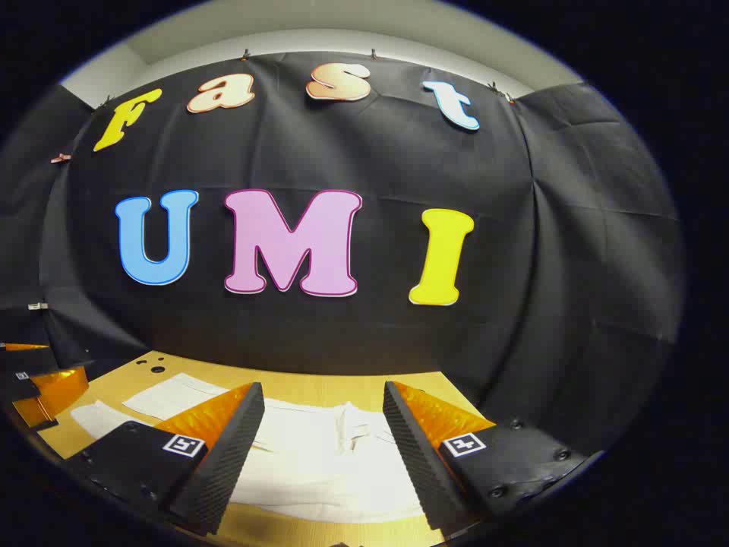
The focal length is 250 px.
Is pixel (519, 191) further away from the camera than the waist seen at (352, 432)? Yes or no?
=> yes
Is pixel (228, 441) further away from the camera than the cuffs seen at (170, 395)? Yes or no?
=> no
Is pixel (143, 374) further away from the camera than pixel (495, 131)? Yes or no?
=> no
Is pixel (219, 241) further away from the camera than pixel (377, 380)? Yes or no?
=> no
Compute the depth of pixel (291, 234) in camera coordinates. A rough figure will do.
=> 57cm
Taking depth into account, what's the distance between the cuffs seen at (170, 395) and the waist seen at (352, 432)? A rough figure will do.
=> 49cm
